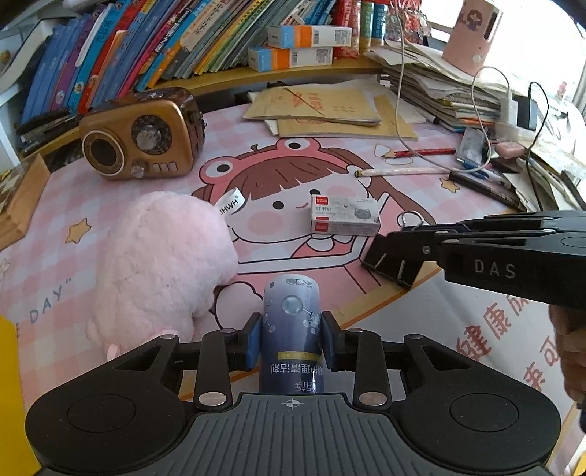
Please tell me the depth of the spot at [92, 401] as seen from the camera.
about 5 centimetres
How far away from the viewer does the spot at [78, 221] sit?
about 23 centimetres
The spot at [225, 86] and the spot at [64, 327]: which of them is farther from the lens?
the spot at [225, 86]
